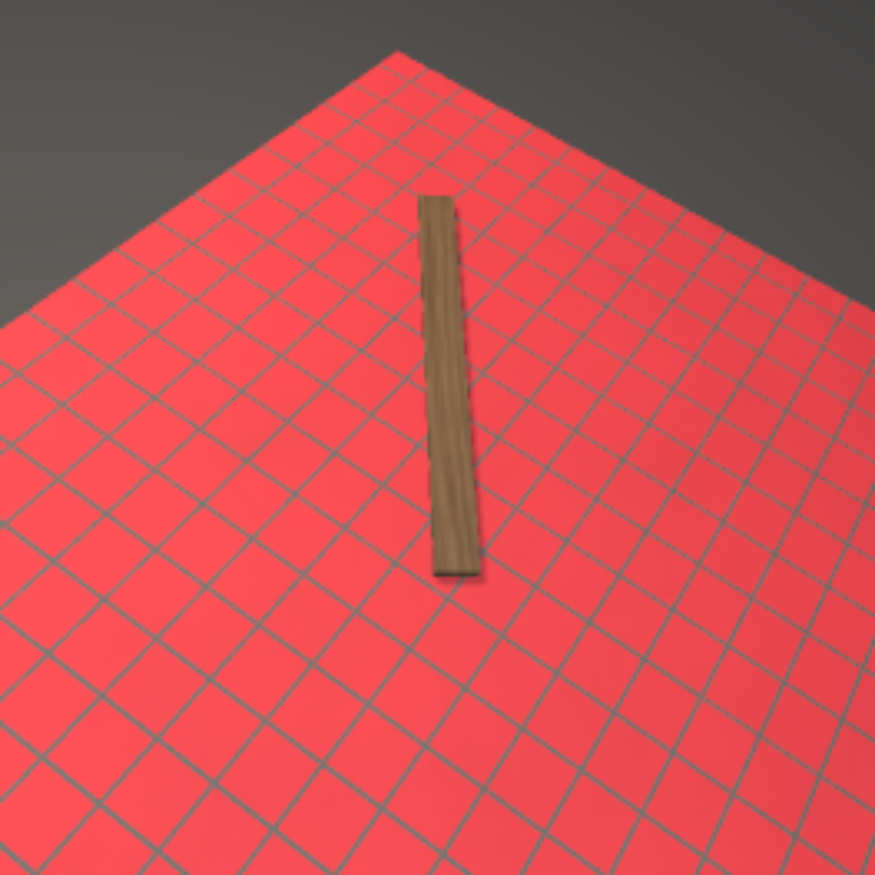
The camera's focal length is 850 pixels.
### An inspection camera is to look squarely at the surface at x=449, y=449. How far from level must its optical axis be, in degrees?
89 degrees

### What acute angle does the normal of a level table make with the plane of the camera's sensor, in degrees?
56 degrees

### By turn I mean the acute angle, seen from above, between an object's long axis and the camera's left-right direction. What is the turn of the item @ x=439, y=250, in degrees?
88 degrees

